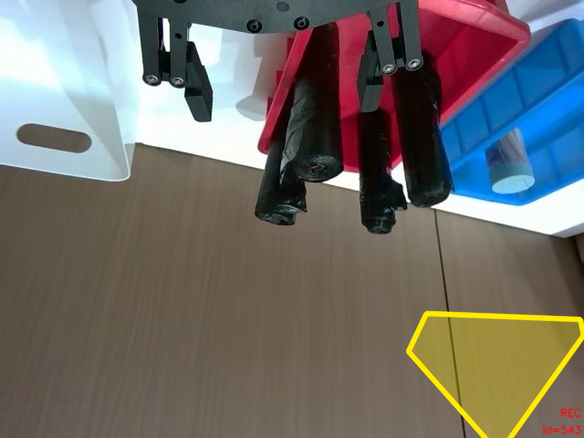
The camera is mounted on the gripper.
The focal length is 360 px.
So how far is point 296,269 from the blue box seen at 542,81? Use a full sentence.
In the real scene, point 296,269 and the blue box seen at 542,81 are separated by 39.9 cm, point to point.
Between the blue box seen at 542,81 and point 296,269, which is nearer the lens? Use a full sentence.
Between point 296,269 and the blue box seen at 542,81, the one that comes first in depth is the blue box seen at 542,81.
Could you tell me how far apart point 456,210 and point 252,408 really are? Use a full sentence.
A straight line from point 456,210 to point 252,408 would be 54.6 cm long.
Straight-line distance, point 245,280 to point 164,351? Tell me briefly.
Straight-line distance, point 245,280 to point 164,351: 14.8 cm.
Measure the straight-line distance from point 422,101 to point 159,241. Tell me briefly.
Going straight from point 422,101 to point 159,241 covers 39.2 cm.
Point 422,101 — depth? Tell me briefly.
The range from the camera to point 422,101 is 35.2 cm.
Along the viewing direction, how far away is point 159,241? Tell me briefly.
The distance from the camera to point 159,241 is 52.0 cm.
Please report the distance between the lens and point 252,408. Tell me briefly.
Along the camera's viewing axis, point 252,408 is 48.5 cm out.
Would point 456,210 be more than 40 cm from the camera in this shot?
Yes
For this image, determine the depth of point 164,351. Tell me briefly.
Point 164,351 is at a depth of 47.1 cm.
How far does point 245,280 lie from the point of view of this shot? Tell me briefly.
The camera's distance to point 245,280 comes out to 54.6 cm.
